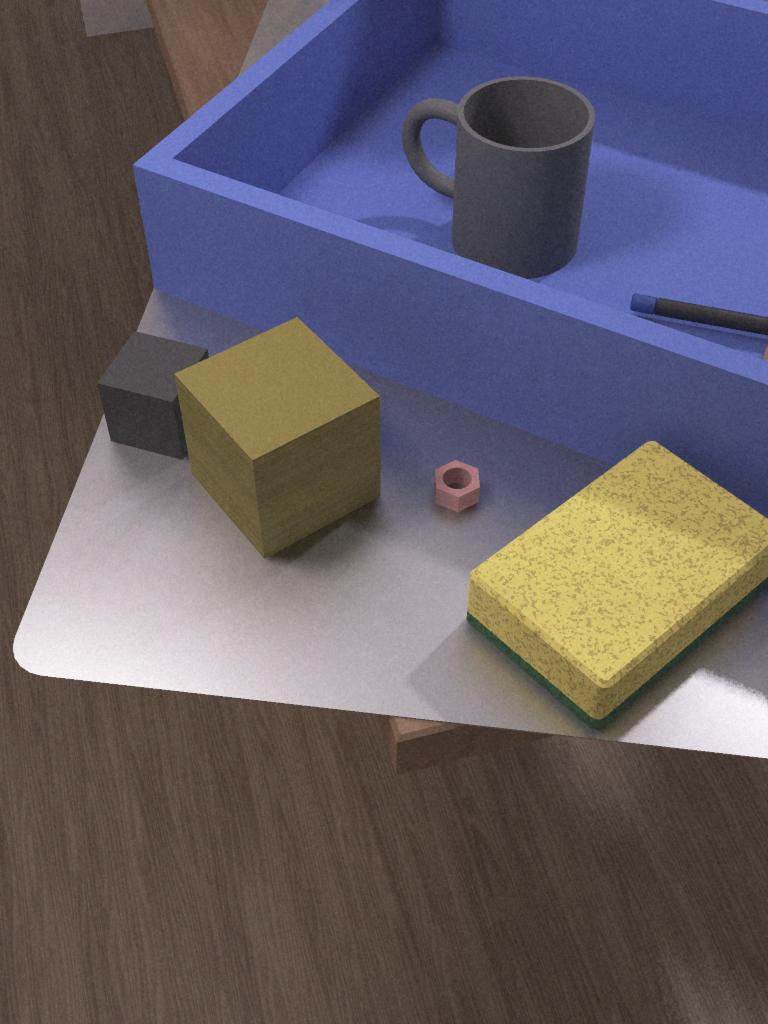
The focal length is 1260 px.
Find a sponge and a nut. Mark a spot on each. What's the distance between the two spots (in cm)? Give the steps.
Sponge: pixel (620, 581), depth ≈ 49.1 cm
Nut: pixel (460, 477), depth ≈ 56.5 cm
Difference across the image ≈ 7.2 cm
Depth difference = 56.5 − 49.1 = 7.4 cm
Total distance = √(difference across the image² + depth difference²) = √(7.2² + 7.4²) = 10.3 cm
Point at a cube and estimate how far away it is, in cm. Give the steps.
Location: (147, 393)
Opposite edges: (135, 447), (161, 338)
Apparent span = √((161 − 135)² + (447 − 338)²) = 112 px
True span ≈ 5.1 cm
Distance from the camera = focal length × true span ÷ apparent span = 1260 × 5.1 ÷ 112 = 57.4 cm
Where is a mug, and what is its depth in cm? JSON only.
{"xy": [510, 185], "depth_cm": 61.6}
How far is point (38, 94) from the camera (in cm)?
211.0
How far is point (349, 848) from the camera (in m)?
1.22
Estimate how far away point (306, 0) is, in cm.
86.0
